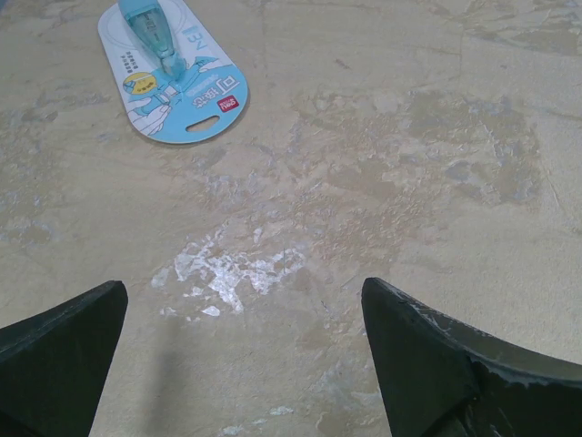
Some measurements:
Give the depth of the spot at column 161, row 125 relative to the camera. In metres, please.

0.238 metres

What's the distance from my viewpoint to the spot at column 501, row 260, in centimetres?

19.7 centimetres

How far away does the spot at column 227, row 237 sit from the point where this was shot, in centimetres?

20.4 centimetres

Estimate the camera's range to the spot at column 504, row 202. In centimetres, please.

21.3 centimetres

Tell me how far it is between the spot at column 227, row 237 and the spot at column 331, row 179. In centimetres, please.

6.6 centimetres

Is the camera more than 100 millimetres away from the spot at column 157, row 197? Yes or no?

yes

